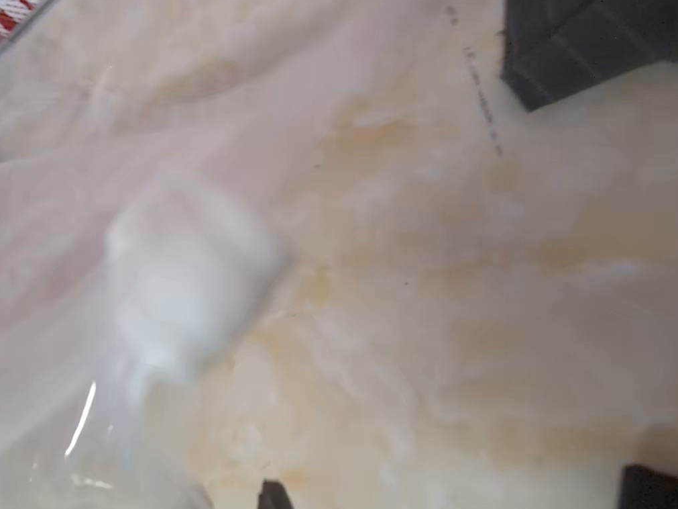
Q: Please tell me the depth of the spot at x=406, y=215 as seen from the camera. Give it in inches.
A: 7.1 in.
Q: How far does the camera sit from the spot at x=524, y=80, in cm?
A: 16.5 cm.
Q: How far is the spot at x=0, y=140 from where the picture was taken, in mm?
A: 358 mm.
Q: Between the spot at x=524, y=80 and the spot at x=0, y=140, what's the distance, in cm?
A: 41.8 cm.
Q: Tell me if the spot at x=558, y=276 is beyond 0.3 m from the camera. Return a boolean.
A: False
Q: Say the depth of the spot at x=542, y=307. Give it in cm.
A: 15.7 cm.
